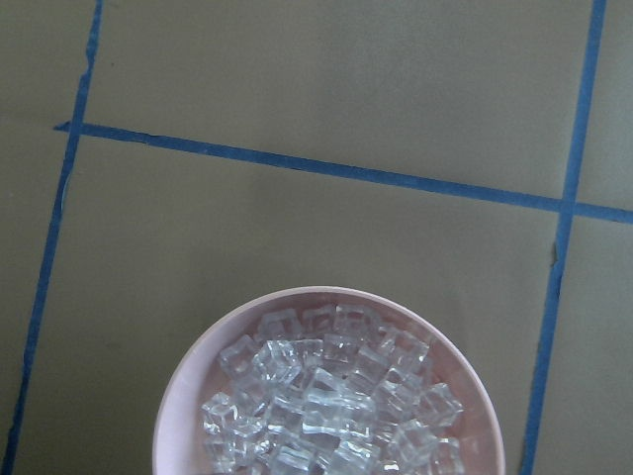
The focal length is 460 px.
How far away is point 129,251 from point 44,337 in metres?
0.102

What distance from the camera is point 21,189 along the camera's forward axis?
387mm

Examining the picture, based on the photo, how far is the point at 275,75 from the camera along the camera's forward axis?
376mm

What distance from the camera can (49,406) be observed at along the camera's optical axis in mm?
377

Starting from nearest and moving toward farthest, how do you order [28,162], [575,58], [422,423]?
1. [422,423]
2. [575,58]
3. [28,162]

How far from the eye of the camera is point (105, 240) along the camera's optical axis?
380 millimetres

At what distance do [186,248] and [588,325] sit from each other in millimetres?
322

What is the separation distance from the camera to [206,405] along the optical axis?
0.317 m

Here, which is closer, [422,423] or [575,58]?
[422,423]

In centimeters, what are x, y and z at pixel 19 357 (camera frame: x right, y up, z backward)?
(-24.9, -10.2, -38.1)

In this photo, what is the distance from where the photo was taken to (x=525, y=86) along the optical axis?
361 mm

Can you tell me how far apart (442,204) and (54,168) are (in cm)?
32.3

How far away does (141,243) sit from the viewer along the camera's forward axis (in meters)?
0.378

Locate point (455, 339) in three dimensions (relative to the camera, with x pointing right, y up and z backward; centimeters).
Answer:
(10.7, -8.1, -35.6)

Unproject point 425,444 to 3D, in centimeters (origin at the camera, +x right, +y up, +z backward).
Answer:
(7.1, -13.7, -29.9)

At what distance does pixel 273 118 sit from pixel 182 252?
13.3cm

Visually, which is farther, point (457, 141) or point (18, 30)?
point (18, 30)

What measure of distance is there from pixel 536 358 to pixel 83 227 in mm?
379

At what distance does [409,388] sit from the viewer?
29.9cm

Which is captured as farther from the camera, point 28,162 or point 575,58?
point 28,162

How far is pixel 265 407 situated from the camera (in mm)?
305

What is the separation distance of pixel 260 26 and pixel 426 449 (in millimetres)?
345

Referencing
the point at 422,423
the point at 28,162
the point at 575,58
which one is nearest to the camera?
the point at 422,423
